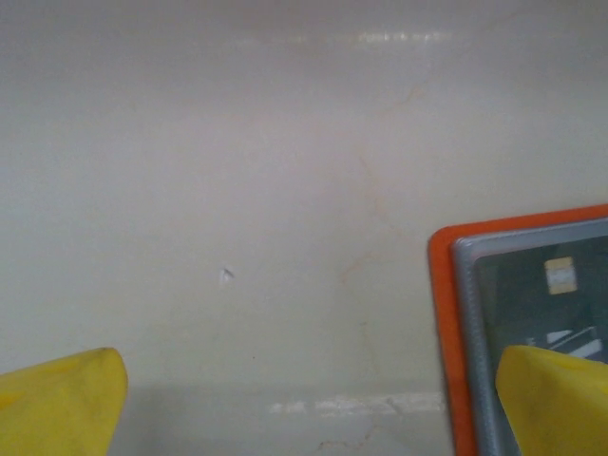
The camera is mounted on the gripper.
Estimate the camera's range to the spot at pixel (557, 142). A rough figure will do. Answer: about 13 cm
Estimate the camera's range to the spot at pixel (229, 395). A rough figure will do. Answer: about 13 cm
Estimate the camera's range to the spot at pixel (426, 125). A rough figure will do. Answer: about 13 cm
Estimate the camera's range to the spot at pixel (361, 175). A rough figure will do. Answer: about 13 cm
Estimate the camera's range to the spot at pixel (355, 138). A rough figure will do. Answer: about 13 cm
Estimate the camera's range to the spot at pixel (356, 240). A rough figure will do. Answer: about 13 cm
